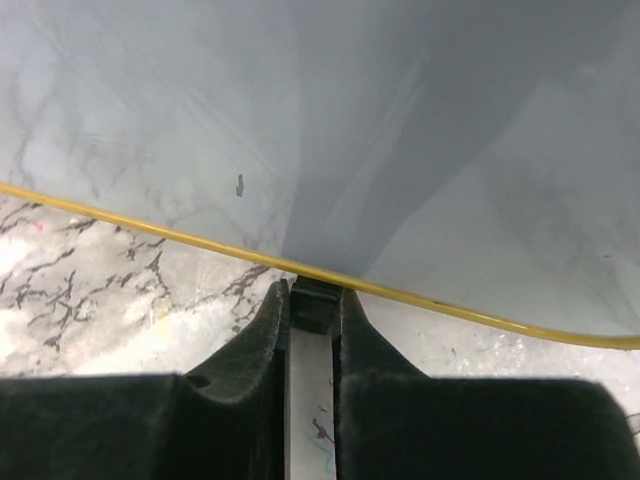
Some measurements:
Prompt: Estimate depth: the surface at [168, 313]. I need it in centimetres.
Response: 15.4 cm

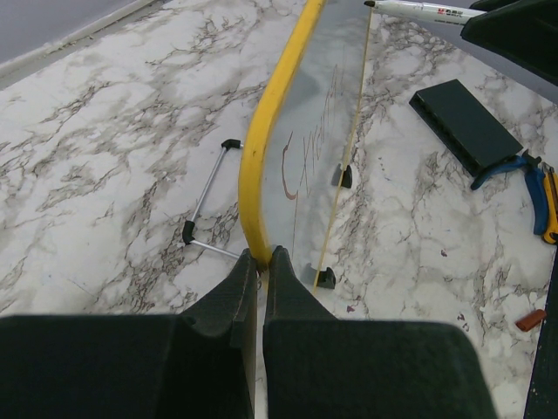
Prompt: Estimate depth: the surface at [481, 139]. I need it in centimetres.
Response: 51.0 cm

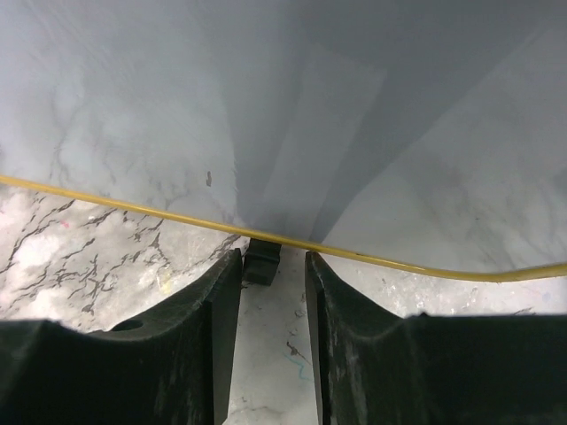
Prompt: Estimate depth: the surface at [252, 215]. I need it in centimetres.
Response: 14.9 cm

